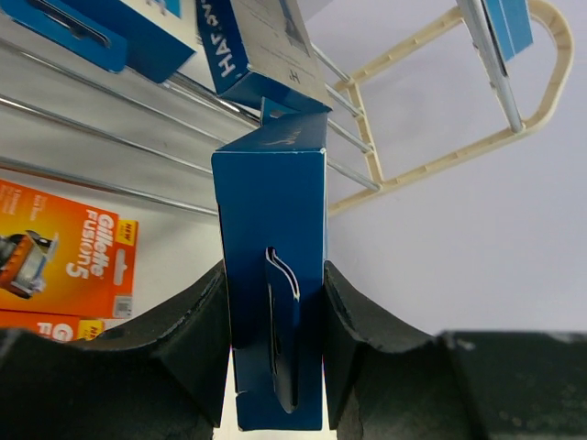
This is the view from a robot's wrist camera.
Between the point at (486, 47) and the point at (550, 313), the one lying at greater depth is the point at (550, 313).
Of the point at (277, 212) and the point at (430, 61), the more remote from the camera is the point at (430, 61).
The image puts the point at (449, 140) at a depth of 58.1cm.
